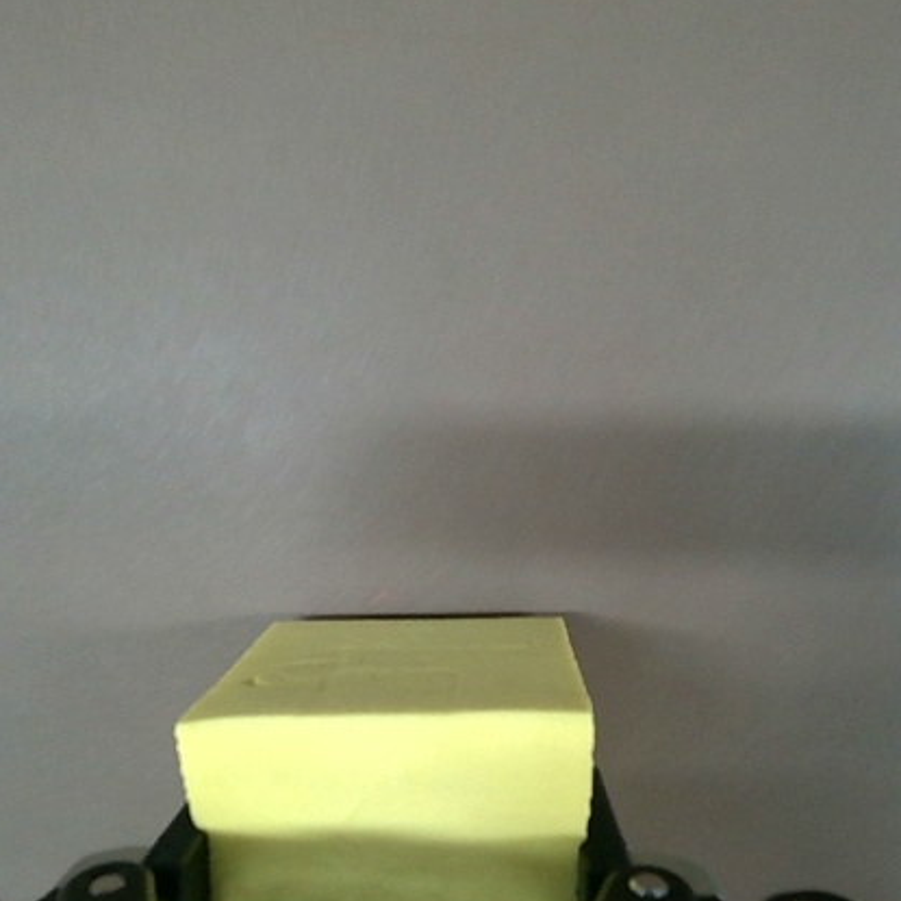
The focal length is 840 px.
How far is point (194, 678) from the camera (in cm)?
19.4
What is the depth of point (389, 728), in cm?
12.5
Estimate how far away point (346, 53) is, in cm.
18.0
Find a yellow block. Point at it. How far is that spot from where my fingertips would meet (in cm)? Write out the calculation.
Where the fingertips would meet: at (403, 835), depth ≈ 16.4 cm
Yellow block: at (385, 769), depth ≈ 12.6 cm
Ahead = object depth - fingertip depth = 12.6 - 16.4 = -3.8 cm
Right of the fingertips ≈ 0.0 cm
Down from the fingertips ≈ -2.4 cm
Straight-line distance = √(ahead² + right² + down²) = √((-3.8)² + 0.0² + (-2.4)²) = 4.5 cm
